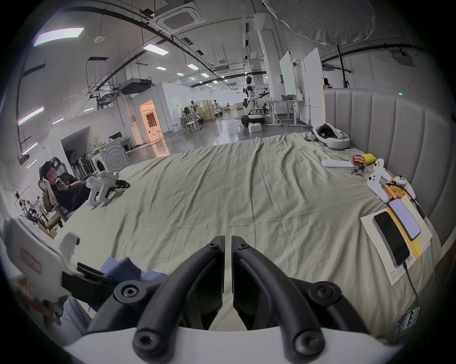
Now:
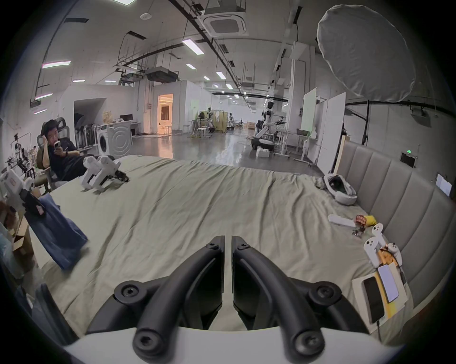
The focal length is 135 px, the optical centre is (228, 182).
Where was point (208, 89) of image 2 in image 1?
[185, 84]
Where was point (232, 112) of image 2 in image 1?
[216, 98]
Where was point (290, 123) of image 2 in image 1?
[274, 92]
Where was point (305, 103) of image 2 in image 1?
[282, 68]
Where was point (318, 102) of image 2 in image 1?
[294, 64]
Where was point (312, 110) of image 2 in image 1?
[291, 73]
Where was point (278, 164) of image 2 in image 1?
[272, 134]
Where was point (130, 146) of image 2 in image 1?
[127, 161]
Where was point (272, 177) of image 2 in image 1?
[260, 143]
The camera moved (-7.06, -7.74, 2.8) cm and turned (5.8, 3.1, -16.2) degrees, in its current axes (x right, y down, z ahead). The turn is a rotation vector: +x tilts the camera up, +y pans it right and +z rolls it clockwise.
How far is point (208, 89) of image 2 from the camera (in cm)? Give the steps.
Same point in image 1: (185, 84)
Lens distortion: too large to triangulate
Depth by eye ≈ 626.0 cm
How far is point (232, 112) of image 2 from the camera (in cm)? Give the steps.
Same point in image 1: (216, 98)
Lens distortion: too large to triangulate
Depth by eye ≈ 630.8 cm
